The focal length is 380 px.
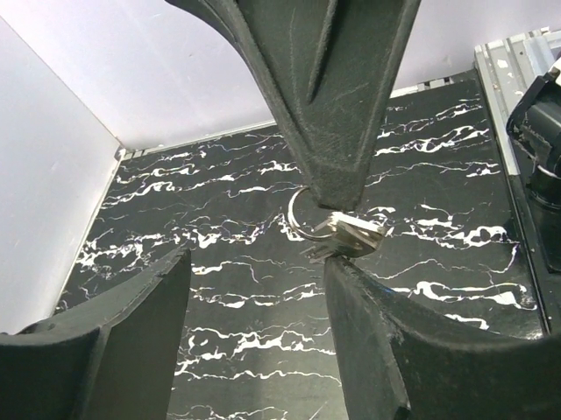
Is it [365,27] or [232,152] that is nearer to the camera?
[365,27]

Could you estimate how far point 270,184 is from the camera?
2.023 feet

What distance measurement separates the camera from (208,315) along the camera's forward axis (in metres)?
0.516

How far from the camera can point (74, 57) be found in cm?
69.6

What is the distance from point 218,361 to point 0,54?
25.16 inches

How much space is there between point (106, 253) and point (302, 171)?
2.115 ft

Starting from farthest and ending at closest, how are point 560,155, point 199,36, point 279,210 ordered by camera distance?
point 199,36, point 279,210, point 560,155

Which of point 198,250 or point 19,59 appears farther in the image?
point 19,59

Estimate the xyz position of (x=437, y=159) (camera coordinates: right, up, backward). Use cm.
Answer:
(21.3, 6.8, -52.4)

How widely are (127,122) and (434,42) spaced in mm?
622

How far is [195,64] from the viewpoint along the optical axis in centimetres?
68.0

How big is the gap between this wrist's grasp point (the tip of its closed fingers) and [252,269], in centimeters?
39.1

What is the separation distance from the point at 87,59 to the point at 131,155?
218 mm

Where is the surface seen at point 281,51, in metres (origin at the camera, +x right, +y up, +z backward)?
(0.000, 0.050, -0.120)

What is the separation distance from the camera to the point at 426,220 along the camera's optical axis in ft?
1.571

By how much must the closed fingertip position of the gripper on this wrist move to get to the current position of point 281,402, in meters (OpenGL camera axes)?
(0.011, -0.194, -0.266)

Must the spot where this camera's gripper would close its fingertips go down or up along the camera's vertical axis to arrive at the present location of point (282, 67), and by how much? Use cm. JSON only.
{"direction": "up", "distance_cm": 6.4}

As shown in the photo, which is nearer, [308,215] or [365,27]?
[365,27]

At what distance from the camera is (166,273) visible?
0.112 m

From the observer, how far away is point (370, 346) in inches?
3.44

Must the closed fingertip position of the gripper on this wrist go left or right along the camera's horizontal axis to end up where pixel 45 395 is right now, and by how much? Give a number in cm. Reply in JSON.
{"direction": "left", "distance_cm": 2.5}

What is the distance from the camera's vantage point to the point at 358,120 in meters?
0.117

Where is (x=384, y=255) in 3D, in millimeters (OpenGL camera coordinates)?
(127, -57, -472)

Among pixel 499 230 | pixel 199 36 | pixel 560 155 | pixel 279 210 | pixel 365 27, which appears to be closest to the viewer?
pixel 365 27

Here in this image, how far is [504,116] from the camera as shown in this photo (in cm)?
52.5

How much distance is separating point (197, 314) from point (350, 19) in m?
0.476

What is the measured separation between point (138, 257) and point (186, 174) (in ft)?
0.592
